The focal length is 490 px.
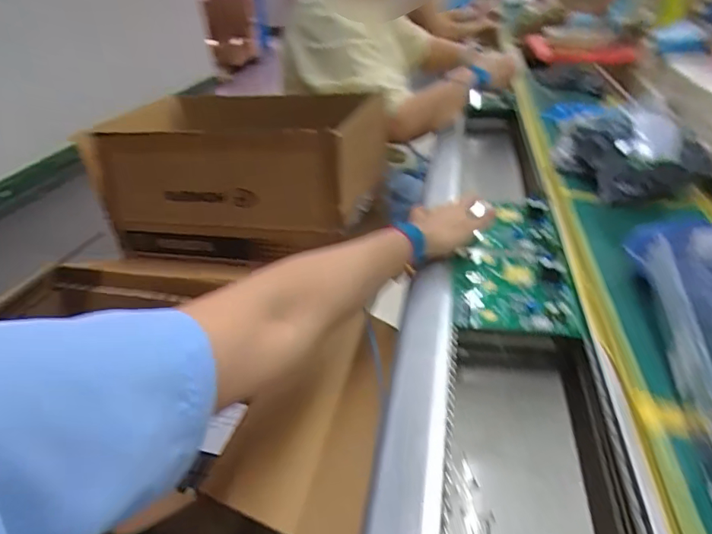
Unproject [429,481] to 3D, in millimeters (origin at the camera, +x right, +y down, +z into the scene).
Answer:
(49, 145, 329)

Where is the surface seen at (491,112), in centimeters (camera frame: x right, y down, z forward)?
(37.5, -42.5, 134.9)

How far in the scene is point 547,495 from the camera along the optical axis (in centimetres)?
43.4

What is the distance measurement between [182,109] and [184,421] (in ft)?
2.306

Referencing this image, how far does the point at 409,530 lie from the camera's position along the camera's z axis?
301mm

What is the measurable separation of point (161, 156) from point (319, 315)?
467 millimetres

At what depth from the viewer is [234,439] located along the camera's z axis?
41.4cm

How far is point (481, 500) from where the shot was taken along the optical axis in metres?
0.430

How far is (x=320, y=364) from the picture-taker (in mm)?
494

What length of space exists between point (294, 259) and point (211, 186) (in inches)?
14.48

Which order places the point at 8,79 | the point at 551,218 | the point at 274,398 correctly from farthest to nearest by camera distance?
the point at 8,79
the point at 551,218
the point at 274,398

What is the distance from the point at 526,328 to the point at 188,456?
0.330 metres

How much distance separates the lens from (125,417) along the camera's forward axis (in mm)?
225

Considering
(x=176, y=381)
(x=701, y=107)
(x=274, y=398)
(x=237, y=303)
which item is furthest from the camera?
(x=701, y=107)

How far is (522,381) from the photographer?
54.2cm

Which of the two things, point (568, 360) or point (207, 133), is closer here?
point (568, 360)

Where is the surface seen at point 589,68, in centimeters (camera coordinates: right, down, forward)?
(60.2, -51.4, 126.3)

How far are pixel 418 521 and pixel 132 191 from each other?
2.140 ft

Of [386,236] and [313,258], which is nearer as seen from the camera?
[313,258]

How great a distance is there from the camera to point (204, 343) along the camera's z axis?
0.276 m

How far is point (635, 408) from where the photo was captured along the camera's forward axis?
351mm

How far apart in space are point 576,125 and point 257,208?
1.596 ft

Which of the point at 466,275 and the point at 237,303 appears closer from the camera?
the point at 237,303
